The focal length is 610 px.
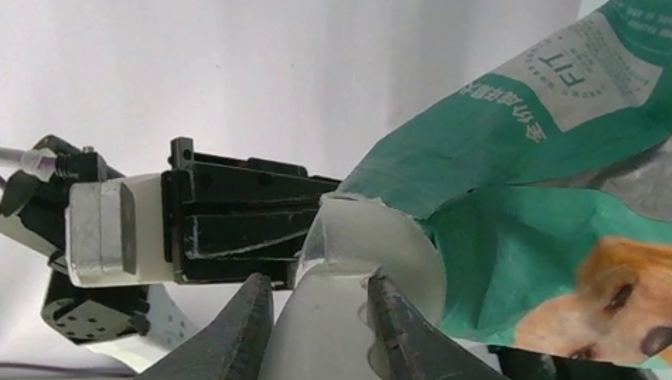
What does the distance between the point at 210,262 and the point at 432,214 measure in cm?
18.5

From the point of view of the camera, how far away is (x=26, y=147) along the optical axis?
32.06 inches

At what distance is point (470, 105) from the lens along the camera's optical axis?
266 millimetres

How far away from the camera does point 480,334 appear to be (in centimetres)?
24.6

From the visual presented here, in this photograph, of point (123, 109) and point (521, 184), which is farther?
point (123, 109)

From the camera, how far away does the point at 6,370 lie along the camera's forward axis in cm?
99.2

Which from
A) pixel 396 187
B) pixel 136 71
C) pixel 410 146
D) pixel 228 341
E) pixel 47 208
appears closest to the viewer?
pixel 228 341

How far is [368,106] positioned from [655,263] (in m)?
0.625

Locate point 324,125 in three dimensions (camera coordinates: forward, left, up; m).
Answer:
(0.846, 0.016, 0.089)

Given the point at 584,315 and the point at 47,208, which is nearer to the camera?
the point at 584,315

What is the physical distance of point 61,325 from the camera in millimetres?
437

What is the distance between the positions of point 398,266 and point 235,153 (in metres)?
0.703

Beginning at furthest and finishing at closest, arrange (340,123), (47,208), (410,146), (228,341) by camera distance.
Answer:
(340,123), (47,208), (410,146), (228,341)

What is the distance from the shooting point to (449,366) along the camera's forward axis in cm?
8.5

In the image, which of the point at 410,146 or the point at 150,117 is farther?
the point at 150,117

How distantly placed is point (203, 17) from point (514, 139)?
1.960 ft

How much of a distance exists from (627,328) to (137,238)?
25.4cm

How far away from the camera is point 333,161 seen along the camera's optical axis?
0.872 meters

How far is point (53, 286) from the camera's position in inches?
16.20

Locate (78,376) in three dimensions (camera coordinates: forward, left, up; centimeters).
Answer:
(100.3, 43.3, -31.4)

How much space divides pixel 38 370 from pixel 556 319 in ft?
3.212

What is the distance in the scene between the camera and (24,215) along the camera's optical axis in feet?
1.200

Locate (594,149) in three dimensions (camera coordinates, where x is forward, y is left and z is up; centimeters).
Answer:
(25.4, -10.7, 1.7)
